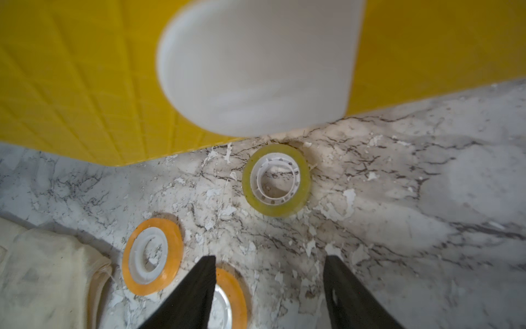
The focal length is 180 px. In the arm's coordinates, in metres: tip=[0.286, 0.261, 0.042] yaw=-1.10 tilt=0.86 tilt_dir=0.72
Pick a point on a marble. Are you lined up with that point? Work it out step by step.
Marble: at (415, 207)
Going straight down, the gripper lands at: (279, 261)
Error right in the image ≈ 0.087 m
Error up in the image ≈ 0.031 m
Image right, in the arm's axes = (cos(yaw), sin(yaw)) = (cos(-1.10), sin(-1.10)) = (0.454, -0.891)
Image up, in the arm's axes = (-sin(yaw), cos(yaw)) = (0.891, 0.454)
Move = error right * image right + error up * image up = 0.087 * (0.454, -0.891) + 0.031 * (0.891, 0.454) = (0.067, -0.063) m
Goal = tip + move = (0.286, 0.261) + (0.067, -0.063) = (0.353, 0.198) m
Distance to move = sqrt(0.067^2 + (-0.063)^2) = 0.092 m
Lined up (within 0.02 m)? 0.092 >= 0.02, so no
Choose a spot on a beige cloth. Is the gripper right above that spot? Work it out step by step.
Beige cloth: at (55, 273)
Going straight down, the gripper lands at: (279, 261)
Error right in the image ≈ -0.208 m
Error up in the image ≈ -0.014 m
Image right, in the arm's axes = (cos(yaw), sin(yaw)) = (cos(-1.10), sin(-1.10)) = (0.454, -0.891)
Image up, in the arm's axes = (-sin(yaw), cos(yaw)) = (0.891, 0.454)
Move = error right * image right + error up * image up = -0.208 * (0.454, -0.891) + (-0.014) * (0.891, 0.454) = (-0.107, 0.179) m
Goal = tip + move = (0.286, 0.261) + (-0.107, 0.179) = (0.179, 0.440) m
Distance to move = sqrt((-0.107)^2 + 0.179^2) = 0.209 m
Lined up (within 0.02 m)? 0.209 >= 0.02, so no
